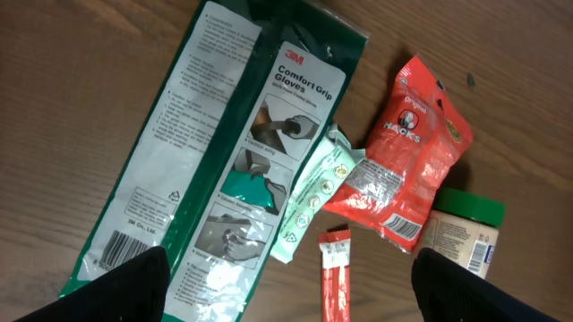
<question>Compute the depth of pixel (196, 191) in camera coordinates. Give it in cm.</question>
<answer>Pixel (196, 191) sits about 23 cm away.</answer>
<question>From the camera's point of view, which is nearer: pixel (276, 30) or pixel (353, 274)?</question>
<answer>Pixel (276, 30) is nearer the lens.</answer>
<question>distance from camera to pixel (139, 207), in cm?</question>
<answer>Roughly 23 cm from the viewpoint.</answer>
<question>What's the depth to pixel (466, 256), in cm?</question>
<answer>About 26 cm from the camera.</answer>
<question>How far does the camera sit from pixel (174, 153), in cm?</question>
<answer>Approximately 23 cm.</answer>
